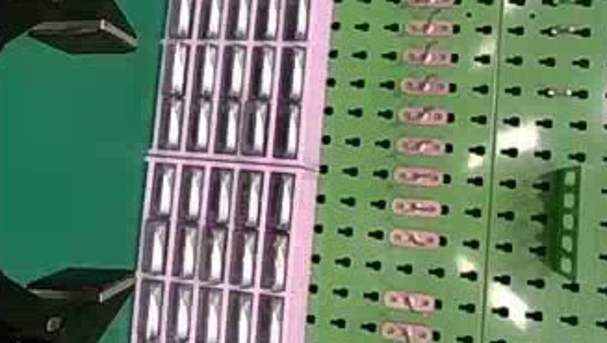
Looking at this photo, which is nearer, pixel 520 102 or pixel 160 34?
pixel 160 34

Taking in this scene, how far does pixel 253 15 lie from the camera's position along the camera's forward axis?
0.545 m

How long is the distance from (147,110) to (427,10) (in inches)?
18.52

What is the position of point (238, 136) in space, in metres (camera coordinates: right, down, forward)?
(-0.087, -0.048, 0.541)

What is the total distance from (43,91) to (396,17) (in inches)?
20.60

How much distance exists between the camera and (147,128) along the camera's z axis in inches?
22.01

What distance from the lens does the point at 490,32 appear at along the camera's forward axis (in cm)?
63.8

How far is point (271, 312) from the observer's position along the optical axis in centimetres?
52.4

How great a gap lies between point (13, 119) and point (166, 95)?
224 millimetres

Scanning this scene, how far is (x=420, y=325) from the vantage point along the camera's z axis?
2.065ft

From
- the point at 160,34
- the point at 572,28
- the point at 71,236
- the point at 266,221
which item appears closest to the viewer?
the point at 71,236

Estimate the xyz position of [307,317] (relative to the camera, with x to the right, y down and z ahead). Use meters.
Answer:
(0.006, 0.241, 0.666)

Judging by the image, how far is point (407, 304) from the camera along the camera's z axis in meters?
0.634

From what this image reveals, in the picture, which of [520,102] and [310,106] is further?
[520,102]

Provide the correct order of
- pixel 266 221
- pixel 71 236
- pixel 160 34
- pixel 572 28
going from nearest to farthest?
pixel 71 236, pixel 266 221, pixel 160 34, pixel 572 28

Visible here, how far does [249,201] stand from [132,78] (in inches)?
8.58

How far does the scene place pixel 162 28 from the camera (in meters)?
0.571

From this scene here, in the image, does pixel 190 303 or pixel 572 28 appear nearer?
pixel 190 303

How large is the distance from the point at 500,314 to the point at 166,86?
609 millimetres

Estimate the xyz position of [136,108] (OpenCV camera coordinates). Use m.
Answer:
(-0.220, -0.083, 0.530)

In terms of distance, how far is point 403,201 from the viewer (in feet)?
2.112

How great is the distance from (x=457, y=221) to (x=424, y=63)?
261 mm

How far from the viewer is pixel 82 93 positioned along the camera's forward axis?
1.425ft
